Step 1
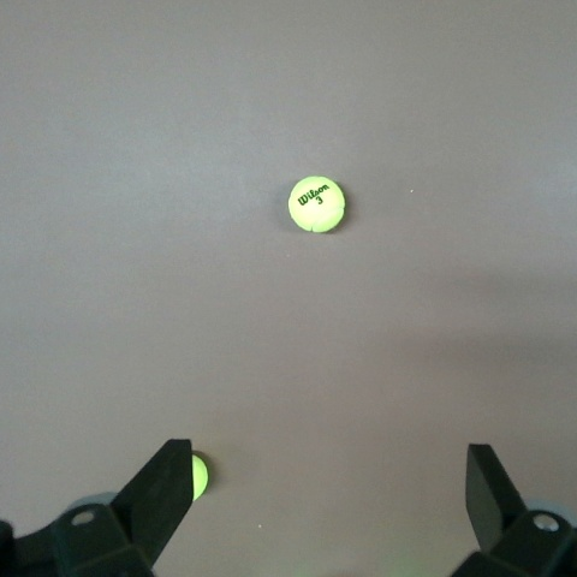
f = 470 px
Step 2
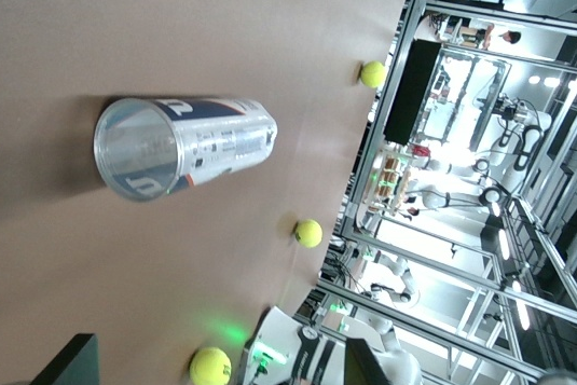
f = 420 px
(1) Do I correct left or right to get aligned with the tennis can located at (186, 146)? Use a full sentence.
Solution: Measured against the claw, the tennis can located at (186, 146) lies left.
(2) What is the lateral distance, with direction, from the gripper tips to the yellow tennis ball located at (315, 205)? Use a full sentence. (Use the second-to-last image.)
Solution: Centering the tool tip on the yellow tennis ball located at (315, 205) calls for a sideways translation of 4.3 cm left.
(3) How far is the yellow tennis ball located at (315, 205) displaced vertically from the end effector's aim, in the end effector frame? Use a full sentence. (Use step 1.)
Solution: On the wrist cam picture, the yellow tennis ball located at (315, 205) is away from where the fingers aim, vertically, by 13.3 cm up.
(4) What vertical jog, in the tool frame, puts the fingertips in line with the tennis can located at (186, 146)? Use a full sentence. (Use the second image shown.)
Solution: The gripper-frame vertical offset from the gripper line to the tennis can located at (186, 146) comes out to 9.1 cm up.
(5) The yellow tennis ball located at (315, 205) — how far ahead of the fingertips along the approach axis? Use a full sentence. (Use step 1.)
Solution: The forward offset of the yellow tennis ball located at (315, 205) from the gripper's fingertips along the gripper's axis is 40.3 cm.
